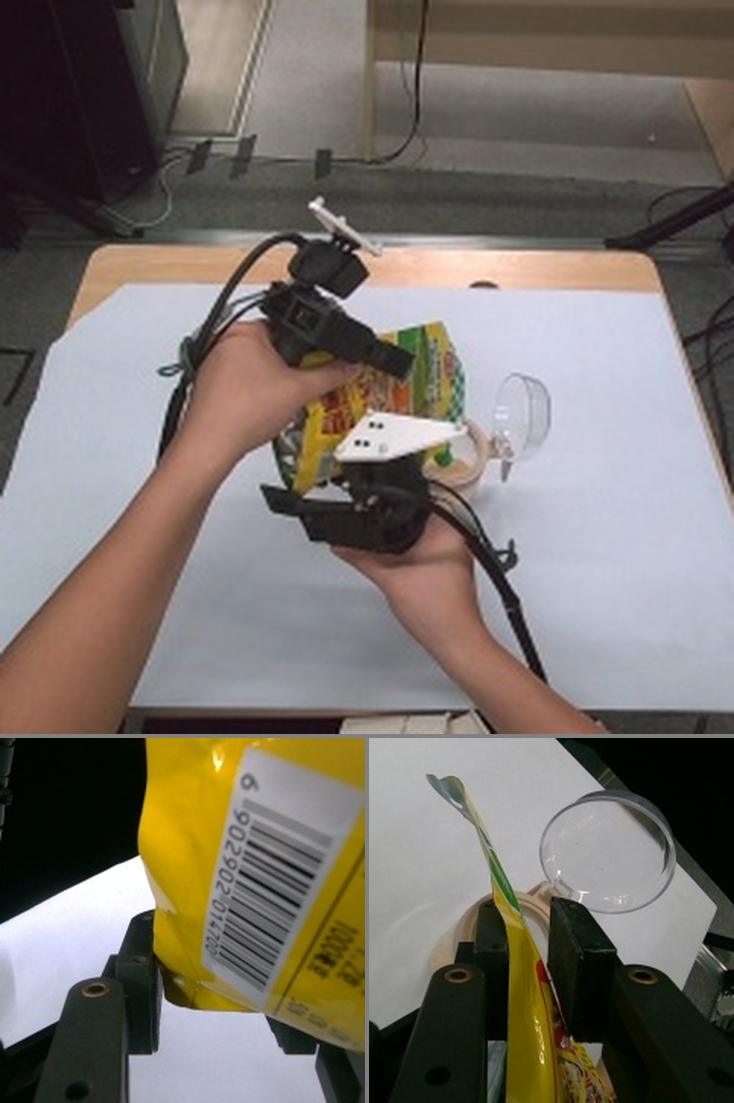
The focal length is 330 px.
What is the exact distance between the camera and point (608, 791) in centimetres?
18.9

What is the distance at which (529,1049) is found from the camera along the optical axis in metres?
0.081

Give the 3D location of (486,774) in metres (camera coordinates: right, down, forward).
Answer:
(-0.073, -0.166, 0.366)

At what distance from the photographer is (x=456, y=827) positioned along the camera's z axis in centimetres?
32.6

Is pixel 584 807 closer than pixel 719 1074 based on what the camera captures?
No

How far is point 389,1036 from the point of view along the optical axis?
0.063 m

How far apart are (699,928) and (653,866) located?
0.302 metres

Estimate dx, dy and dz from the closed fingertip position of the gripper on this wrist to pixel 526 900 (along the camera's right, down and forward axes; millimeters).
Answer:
(-9, -16, 121)

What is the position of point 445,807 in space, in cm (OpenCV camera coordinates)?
(-10.8, -11.7, 32.5)

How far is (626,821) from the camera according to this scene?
19.5 cm

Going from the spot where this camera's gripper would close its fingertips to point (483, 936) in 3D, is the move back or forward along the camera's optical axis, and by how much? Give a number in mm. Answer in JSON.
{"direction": "back", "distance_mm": 24}

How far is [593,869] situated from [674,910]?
0.880 ft

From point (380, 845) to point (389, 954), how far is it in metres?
0.102

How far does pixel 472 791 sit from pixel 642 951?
26.5 cm

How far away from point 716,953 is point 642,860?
1.526m

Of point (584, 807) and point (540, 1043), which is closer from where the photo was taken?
point (540, 1043)

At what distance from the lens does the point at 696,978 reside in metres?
1.503

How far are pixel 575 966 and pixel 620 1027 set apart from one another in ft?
0.054

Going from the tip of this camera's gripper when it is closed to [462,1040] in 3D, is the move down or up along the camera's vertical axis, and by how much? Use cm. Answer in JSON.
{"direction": "down", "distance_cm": 1.8}

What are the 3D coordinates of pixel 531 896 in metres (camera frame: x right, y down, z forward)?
(-0.015, -0.017, 0.235)

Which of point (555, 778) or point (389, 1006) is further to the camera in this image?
point (555, 778)

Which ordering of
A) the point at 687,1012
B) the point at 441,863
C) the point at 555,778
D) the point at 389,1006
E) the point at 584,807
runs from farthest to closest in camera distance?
the point at 555,778 → the point at 441,863 → the point at 389,1006 → the point at 584,807 → the point at 687,1012

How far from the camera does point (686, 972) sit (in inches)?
17.17

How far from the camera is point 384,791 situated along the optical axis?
295 mm

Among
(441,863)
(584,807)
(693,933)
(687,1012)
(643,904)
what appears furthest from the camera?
(693,933)

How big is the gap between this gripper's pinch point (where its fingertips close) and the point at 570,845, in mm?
115

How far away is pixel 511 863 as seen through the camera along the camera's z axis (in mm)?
349
